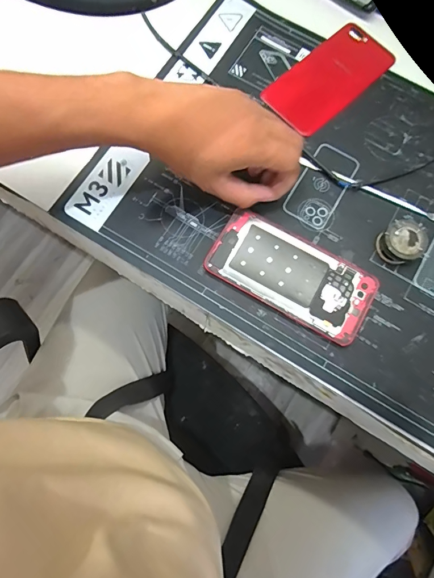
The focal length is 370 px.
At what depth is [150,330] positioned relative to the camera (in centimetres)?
55.7

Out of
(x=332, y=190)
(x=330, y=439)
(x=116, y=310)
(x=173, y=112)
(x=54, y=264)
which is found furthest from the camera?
(x=54, y=264)

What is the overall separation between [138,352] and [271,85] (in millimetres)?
376

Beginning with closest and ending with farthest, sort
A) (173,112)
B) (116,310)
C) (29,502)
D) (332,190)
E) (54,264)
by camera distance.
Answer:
1. (29,502)
2. (173,112)
3. (332,190)
4. (116,310)
5. (54,264)

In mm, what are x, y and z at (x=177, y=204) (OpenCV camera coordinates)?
(-39, -84, 373)

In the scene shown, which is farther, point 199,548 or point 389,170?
point 389,170

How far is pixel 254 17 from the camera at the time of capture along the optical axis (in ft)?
1.38

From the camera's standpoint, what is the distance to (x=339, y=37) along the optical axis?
1.368ft

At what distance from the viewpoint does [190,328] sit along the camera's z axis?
3.584 feet

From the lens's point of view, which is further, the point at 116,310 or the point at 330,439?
the point at 330,439

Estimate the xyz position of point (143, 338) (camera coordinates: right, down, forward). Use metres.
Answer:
(-0.107, 0.071, 0.544)

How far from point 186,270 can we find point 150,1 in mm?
215

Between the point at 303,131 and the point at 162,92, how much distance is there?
0.550 feet

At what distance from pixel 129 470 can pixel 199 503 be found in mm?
90

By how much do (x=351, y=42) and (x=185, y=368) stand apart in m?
0.50

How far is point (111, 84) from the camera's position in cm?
28.2

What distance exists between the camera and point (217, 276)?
352mm

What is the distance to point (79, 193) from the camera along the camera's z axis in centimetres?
36.9

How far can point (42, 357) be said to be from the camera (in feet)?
1.68

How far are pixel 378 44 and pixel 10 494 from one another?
0.53 metres

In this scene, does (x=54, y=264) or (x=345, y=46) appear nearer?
(x=345, y=46)

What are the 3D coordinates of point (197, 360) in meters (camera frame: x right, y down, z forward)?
(-0.032, 0.120, 0.629)

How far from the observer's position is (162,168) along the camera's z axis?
1.256 feet
